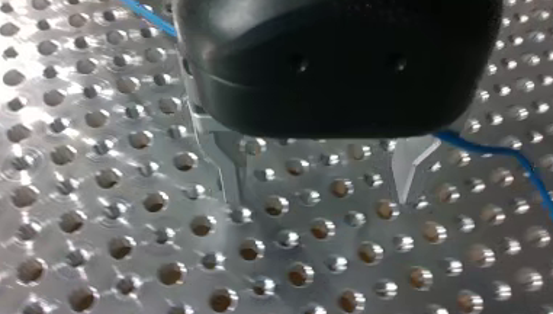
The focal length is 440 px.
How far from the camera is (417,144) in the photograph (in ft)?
0.469

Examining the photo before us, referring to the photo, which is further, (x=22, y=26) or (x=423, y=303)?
(x=22, y=26)

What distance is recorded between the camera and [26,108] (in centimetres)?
18.3

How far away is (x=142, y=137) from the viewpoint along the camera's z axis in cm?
18.3

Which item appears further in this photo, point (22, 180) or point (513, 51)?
point (513, 51)

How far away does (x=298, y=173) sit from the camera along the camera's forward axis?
18.4 cm

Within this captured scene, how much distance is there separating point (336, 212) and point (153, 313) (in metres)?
0.077

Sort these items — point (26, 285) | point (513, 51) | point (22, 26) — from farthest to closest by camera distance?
point (513, 51), point (22, 26), point (26, 285)

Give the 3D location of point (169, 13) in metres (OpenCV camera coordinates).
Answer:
(-0.053, -0.070, 0.221)

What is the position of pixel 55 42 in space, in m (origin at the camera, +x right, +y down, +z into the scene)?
(-0.098, -0.051, 0.202)

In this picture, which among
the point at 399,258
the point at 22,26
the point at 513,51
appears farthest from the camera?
the point at 513,51

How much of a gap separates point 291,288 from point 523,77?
165 mm

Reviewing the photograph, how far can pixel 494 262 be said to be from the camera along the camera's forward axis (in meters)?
0.172

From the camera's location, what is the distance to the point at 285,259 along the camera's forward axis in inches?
6.43

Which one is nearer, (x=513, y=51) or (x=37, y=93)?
(x=37, y=93)

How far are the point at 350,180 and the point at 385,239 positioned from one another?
0.091ft

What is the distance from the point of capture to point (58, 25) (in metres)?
0.207

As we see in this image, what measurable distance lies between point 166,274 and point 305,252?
0.051 m

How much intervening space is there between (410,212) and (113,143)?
123 mm

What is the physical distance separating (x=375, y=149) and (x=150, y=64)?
0.352 ft

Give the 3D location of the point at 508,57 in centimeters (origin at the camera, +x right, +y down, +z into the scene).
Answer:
(12.3, -5.2, 23.2)

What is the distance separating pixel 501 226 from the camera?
18.1 centimetres

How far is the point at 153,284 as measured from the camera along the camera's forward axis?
6.04 inches
